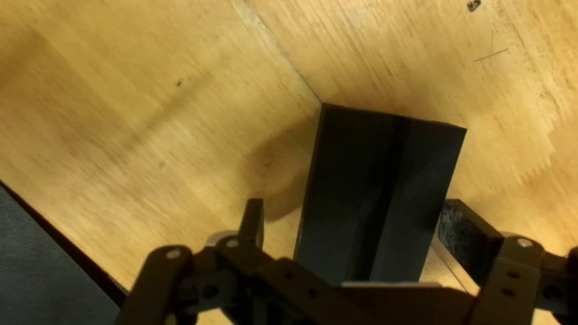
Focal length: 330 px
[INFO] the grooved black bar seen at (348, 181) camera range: 0.15 meters
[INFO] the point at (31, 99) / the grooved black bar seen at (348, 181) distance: 0.15 meters
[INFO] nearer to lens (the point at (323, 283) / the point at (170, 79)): The point at (323, 283)
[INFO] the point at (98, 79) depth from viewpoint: 0.15 meters
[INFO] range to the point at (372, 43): 0.15 meters
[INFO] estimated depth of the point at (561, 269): 0.11 meters
